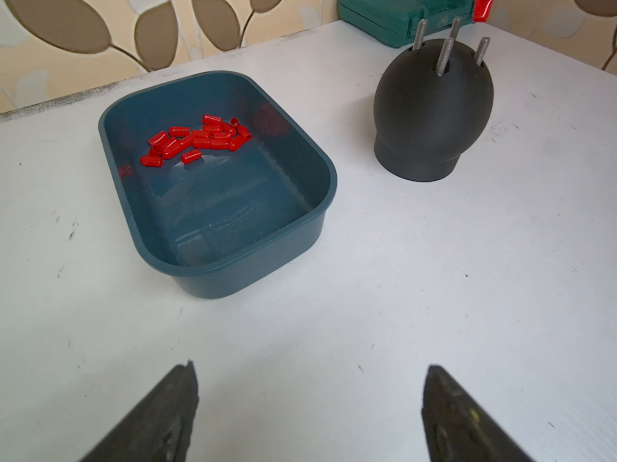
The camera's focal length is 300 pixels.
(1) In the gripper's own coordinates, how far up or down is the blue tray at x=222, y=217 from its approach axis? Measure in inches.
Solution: down by 2.1
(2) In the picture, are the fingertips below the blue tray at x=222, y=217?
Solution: yes
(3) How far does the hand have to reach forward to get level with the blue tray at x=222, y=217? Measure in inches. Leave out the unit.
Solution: 8.1
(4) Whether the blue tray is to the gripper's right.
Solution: no
